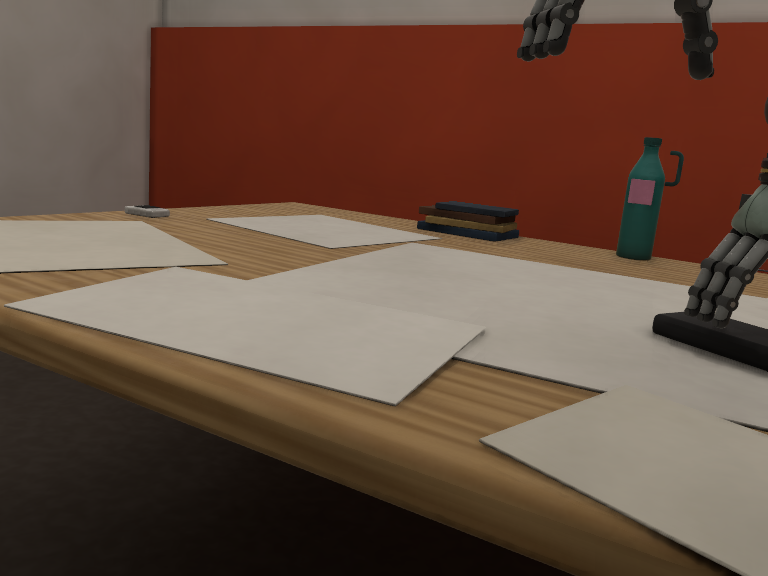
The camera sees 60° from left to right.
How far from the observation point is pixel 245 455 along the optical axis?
196.9 cm

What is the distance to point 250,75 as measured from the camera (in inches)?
108.85

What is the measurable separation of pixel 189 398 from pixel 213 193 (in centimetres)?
250.0

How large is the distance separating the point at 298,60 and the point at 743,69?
1574mm

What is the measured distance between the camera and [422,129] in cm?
240.4

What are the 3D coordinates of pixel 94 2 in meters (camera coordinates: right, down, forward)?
(-1.197, -1.181, 2.756)

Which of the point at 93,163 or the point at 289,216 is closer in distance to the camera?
the point at 289,216

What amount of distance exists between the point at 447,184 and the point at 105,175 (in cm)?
157.2

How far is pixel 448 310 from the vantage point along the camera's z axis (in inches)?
35.29

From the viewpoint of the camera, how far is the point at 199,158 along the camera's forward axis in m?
2.976

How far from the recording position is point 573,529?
424mm

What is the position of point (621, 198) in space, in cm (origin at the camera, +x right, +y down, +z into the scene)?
(74.5, -28.1, 209.2)

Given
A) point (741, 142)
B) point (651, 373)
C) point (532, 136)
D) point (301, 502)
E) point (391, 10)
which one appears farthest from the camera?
point (391, 10)

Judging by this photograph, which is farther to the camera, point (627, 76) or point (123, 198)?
point (123, 198)

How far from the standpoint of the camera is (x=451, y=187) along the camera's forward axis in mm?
2379

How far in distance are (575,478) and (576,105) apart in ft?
6.144

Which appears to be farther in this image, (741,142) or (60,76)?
(60,76)

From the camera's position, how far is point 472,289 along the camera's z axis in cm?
104.5

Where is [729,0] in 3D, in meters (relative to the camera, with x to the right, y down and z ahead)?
(0.998, -0.830, 1.925)

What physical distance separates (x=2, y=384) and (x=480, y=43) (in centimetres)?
202.3

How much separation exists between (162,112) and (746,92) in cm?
236.3

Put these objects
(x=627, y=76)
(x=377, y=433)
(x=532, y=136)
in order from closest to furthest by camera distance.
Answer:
(x=377, y=433)
(x=627, y=76)
(x=532, y=136)

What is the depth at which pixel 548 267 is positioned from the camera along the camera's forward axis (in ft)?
4.323
